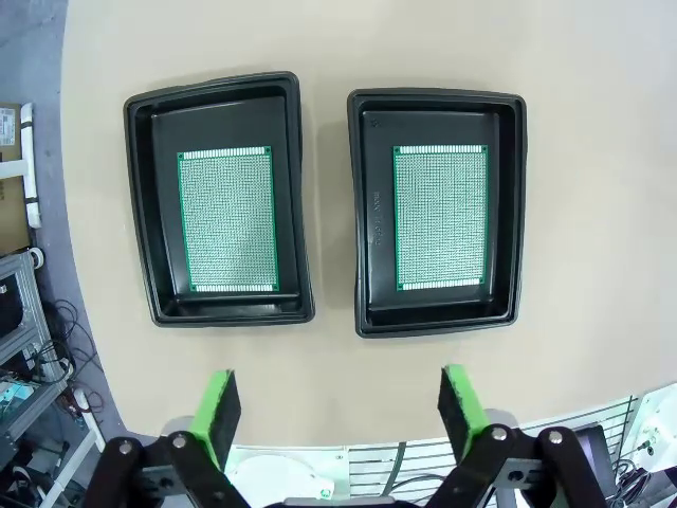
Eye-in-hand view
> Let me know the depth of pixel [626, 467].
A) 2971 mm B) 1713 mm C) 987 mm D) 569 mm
D
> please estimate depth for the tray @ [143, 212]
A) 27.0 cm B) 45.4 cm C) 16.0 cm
A
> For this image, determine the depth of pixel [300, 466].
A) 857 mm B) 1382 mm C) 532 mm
C
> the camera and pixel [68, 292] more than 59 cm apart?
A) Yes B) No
A
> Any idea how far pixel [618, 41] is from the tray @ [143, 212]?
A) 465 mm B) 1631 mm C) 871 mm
A
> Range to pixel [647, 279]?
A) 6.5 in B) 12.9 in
B
